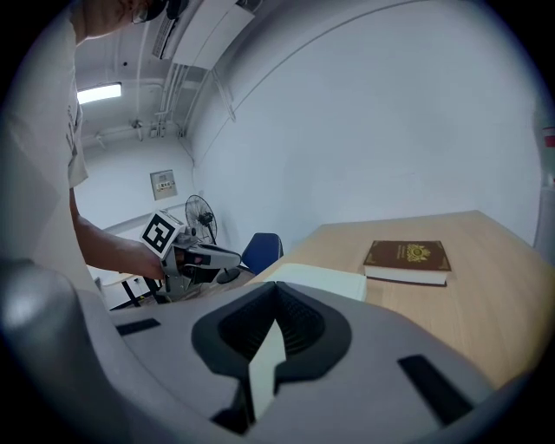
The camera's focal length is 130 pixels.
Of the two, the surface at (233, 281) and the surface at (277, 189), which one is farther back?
the surface at (233, 281)
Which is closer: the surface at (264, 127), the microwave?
no microwave visible
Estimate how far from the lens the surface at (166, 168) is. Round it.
2.0 m
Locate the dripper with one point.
no dripper in view
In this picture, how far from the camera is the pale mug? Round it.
not in view
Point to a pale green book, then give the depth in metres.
(326, 280), 0.3 m
